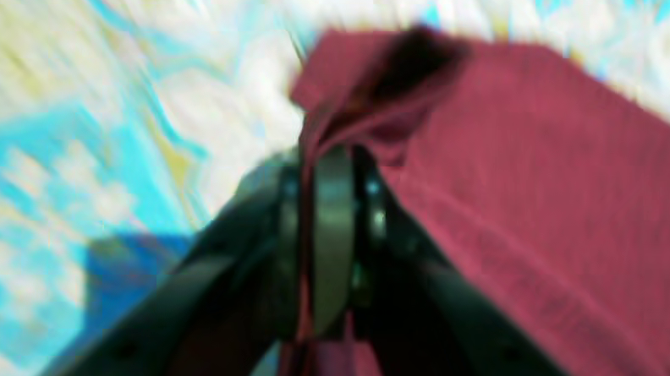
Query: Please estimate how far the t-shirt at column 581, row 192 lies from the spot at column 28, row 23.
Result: 10.2 inches
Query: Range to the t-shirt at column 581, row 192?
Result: 8.8 inches
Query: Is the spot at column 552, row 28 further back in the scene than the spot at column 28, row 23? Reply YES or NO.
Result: YES
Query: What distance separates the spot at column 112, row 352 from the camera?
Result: 2.4 inches
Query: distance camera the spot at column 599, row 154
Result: 9.0 inches
